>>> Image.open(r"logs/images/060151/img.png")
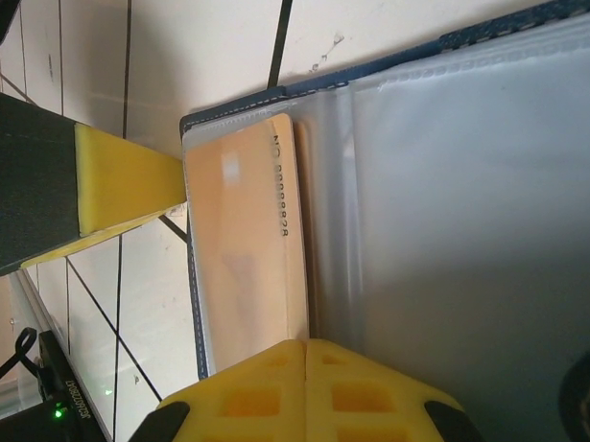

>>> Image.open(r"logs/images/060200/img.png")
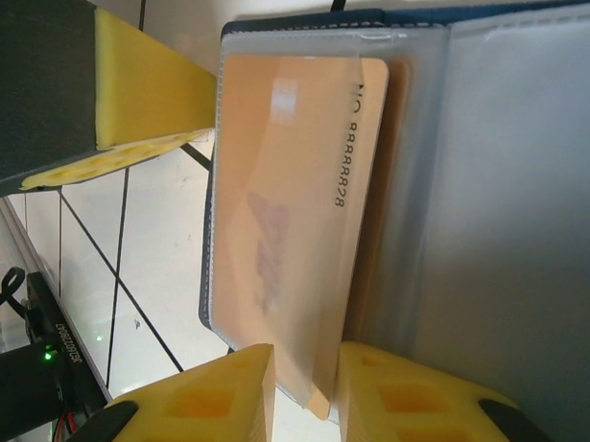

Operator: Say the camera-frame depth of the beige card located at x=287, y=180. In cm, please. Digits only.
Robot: 9.2
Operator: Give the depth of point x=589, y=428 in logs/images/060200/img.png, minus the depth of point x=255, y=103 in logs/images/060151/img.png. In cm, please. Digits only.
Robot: -4.4
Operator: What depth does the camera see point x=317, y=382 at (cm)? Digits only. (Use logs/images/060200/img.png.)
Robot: 9.6
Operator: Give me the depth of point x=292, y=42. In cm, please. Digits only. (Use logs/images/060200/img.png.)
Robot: 8.9
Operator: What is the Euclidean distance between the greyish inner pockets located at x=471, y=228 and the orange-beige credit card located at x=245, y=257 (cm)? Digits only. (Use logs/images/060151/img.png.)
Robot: 6.3
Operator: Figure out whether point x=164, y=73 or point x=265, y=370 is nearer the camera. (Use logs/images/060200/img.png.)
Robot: point x=265, y=370
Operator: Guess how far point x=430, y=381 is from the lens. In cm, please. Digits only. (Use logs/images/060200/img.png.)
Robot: 6.9
